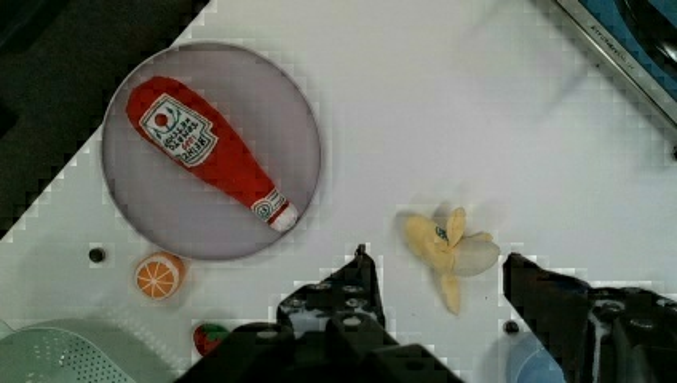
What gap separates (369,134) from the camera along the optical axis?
563 millimetres

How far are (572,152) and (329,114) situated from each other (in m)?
0.283

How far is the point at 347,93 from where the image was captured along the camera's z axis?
56.3cm

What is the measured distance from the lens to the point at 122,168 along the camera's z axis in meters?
0.548

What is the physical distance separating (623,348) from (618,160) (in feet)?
1.742

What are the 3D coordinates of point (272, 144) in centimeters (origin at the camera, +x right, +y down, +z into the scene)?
(-8.4, -4.8, 55.0)

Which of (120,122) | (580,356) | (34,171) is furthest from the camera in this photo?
(34,171)

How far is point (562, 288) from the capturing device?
13.9 cm

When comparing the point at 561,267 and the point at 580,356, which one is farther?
the point at 561,267

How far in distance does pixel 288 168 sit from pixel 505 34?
0.295 metres

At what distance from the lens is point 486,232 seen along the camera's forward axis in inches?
22.44

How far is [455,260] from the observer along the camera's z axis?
1.825 feet

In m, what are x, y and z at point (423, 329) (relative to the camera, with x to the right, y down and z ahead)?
(0.089, 0.165, 0.571)

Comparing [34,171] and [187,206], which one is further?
[34,171]

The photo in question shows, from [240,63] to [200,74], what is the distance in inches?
1.77

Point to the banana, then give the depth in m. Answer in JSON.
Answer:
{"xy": [446, 246], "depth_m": 0.555}

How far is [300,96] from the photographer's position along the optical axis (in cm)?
55.3

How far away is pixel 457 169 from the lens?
1.854 ft
